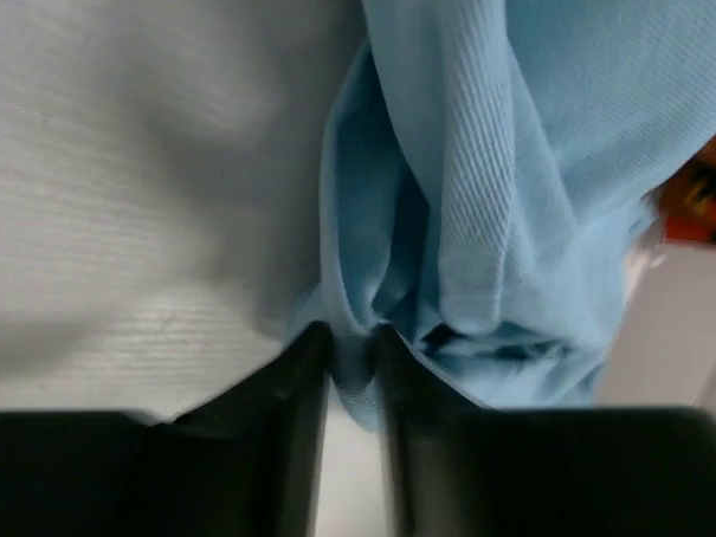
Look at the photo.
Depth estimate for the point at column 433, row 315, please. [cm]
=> 17.9 centimetres
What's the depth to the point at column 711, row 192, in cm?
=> 53.2 centimetres
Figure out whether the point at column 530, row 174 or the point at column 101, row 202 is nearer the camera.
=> the point at column 101, row 202
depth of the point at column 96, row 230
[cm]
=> 12.1 centimetres
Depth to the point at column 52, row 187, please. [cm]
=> 11.1 centimetres
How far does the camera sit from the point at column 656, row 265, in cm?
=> 76.0 centimetres
